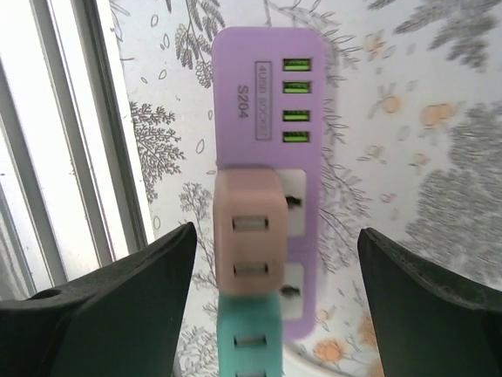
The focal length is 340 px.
Q: Suppose we store range-from-camera for the pinkish-beige square plug near [250, 239] and the ribbed aluminium rail near [61, 113]. Which gets the maximum of the two ranges, the pinkish-beige square plug near [250, 239] or the ribbed aluminium rail near [61, 113]?
A: The ribbed aluminium rail
Q: To tow the ribbed aluminium rail near [61, 113] toward the nearer side edge of the picture, do you pull it right?
A: No
Q: Which side of the image is free of the ribbed aluminium rail near [61, 113], left or right?
A: Right
Q: Suppose a cable pulls the pinkish-beige square plug near [250, 239] and the ribbed aluminium rail near [61, 113] toward the lens at the same speed. Does the ribbed aluminium rail near [61, 113] arrive first?
A: No
